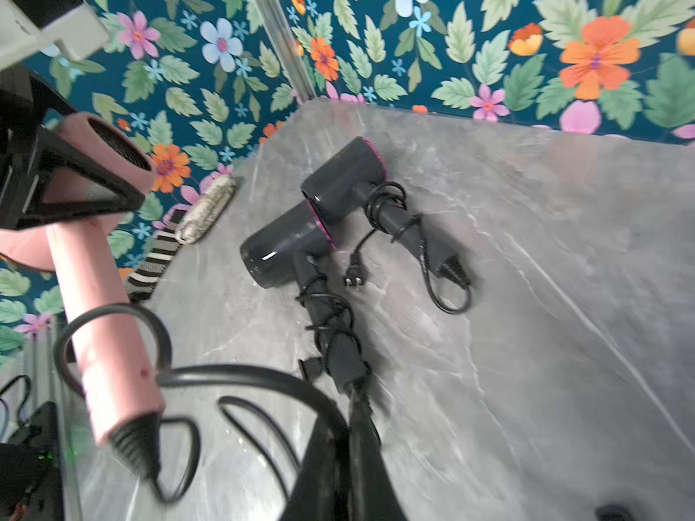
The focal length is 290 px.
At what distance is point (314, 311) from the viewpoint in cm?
32.0

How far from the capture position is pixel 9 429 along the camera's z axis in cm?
43.9

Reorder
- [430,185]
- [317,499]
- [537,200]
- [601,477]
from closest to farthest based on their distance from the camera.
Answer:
[317,499] → [601,477] → [537,200] → [430,185]

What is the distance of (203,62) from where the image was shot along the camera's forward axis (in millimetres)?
580

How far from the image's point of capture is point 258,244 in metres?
0.375

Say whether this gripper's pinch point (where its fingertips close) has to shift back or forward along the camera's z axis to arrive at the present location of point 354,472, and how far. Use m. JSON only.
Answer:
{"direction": "back", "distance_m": 0.033}

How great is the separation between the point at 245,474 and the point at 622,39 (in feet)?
1.839

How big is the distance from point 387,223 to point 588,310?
20.8cm

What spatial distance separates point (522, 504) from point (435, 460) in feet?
0.203

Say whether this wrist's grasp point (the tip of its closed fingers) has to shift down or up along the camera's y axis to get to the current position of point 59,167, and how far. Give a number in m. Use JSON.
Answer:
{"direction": "up", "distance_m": 0.106}

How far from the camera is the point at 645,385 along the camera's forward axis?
237mm

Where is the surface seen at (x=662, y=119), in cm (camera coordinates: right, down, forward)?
(33.7, -14.1, 32.6)

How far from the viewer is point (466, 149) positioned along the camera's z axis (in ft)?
1.454

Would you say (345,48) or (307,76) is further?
(307,76)

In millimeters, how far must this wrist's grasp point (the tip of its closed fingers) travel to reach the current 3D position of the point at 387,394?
214

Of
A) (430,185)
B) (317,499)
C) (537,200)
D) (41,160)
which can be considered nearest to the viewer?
(317,499)

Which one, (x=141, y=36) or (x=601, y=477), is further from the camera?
(x=141, y=36)

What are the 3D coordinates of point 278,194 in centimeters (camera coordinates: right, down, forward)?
(-13.3, -11.9, 55.0)

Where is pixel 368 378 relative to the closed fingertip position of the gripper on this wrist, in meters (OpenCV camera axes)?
(0.024, 0.057, 0.188)

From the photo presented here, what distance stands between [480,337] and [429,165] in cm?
25.8

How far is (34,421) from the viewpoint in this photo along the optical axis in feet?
1.373

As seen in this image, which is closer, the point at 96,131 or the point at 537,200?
the point at 96,131

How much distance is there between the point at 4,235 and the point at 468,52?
530 mm

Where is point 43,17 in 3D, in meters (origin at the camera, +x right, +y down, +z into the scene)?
(-0.169, -0.125, 0.150)

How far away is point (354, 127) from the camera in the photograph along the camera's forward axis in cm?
58.9

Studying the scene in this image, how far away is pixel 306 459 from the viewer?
0.073m

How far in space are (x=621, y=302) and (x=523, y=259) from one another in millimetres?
83
